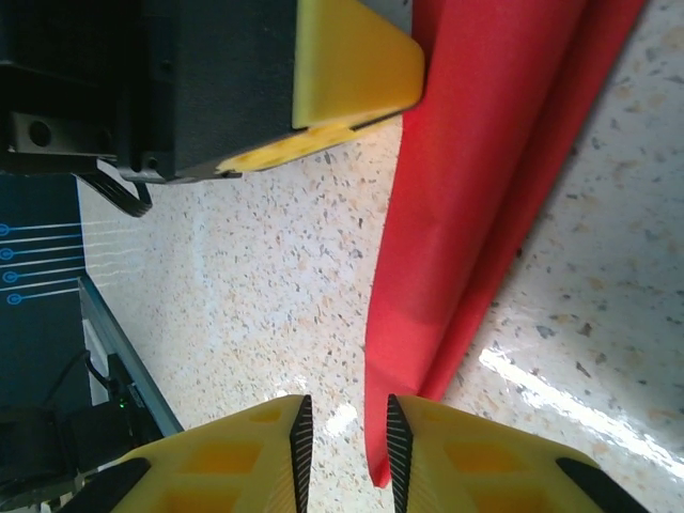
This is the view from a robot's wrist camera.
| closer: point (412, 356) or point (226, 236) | point (412, 356) |
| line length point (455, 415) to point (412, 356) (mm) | 49 |
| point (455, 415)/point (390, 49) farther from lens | point (390, 49) |
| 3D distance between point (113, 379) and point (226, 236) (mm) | 379 |
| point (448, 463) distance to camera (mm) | 61 |
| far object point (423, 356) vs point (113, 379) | point (113, 379) |
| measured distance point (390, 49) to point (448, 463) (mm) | 95 |
